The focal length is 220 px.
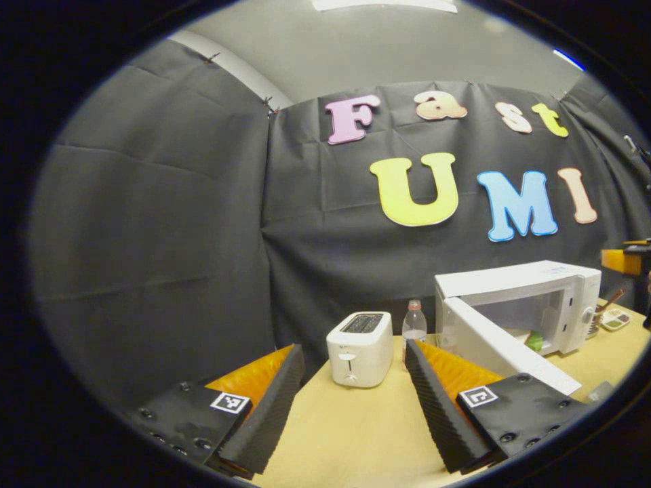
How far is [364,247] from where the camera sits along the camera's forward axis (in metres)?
0.785

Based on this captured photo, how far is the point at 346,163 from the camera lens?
2.858ft

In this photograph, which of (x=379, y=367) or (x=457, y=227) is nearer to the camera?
(x=379, y=367)

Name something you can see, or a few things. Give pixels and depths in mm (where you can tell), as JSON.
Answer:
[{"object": "food", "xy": [531, 339]}, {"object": "white toaster", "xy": [359, 349], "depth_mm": 418}, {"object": "microwave", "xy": [525, 281], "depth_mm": 318}, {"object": "small clear bottle", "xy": [413, 324]}]

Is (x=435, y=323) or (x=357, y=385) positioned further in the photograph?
(x=435, y=323)

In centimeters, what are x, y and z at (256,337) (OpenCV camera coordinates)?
(-27.8, 41.0, 74.4)

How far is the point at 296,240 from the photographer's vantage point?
2.844 ft

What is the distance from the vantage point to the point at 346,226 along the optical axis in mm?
814

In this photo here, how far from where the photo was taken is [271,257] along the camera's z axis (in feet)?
2.972

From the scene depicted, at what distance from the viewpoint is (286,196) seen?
91.8 cm

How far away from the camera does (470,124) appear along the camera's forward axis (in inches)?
26.76

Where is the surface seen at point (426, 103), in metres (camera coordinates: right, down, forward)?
(0.476, -0.817, 0.783)

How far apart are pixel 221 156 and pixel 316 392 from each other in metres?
0.972

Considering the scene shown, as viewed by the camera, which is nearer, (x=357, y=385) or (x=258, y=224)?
(x=357, y=385)

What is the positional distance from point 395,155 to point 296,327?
3.069 feet

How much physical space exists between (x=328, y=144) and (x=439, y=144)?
19.85 inches

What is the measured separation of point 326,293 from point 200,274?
475 millimetres

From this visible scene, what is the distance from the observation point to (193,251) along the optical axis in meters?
0.612
